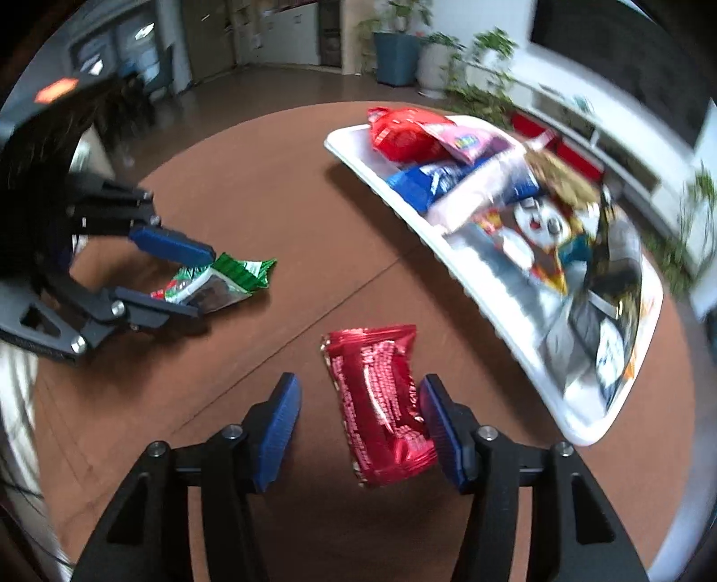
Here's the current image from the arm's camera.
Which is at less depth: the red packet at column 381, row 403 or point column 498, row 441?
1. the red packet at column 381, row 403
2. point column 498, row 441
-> 2.
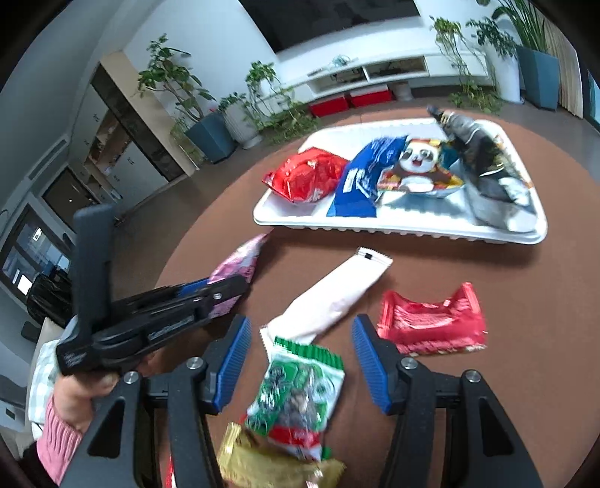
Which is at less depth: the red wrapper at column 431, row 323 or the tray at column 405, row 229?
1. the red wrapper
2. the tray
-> 1.
